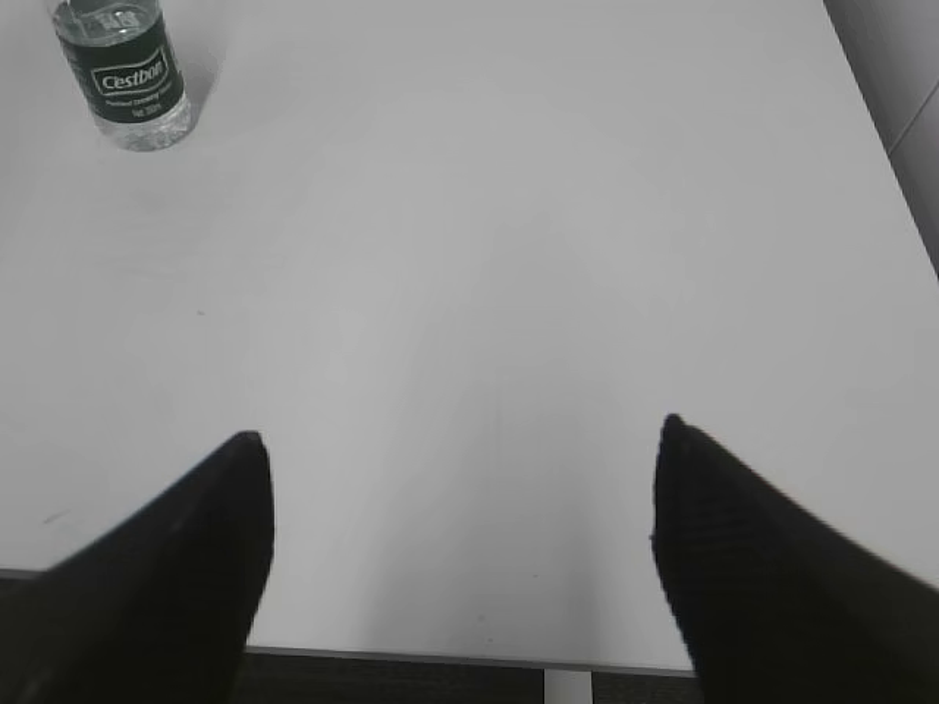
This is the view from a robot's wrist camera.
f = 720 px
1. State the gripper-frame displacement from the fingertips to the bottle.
Left by 7 inches, then up by 1 inch, then forward by 13 inches
